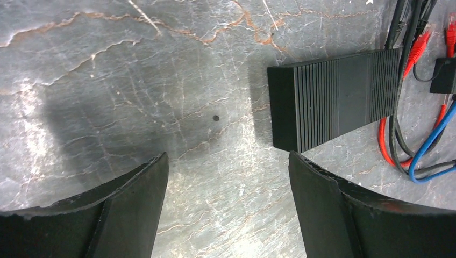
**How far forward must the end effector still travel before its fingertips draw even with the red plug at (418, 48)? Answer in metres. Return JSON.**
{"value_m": 0.144}

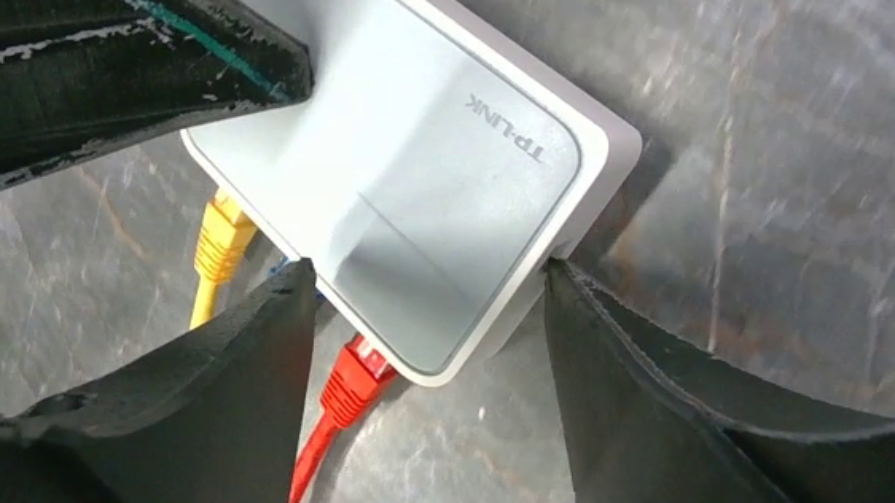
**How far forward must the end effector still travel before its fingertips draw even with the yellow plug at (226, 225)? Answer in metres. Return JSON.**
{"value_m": 0.032}

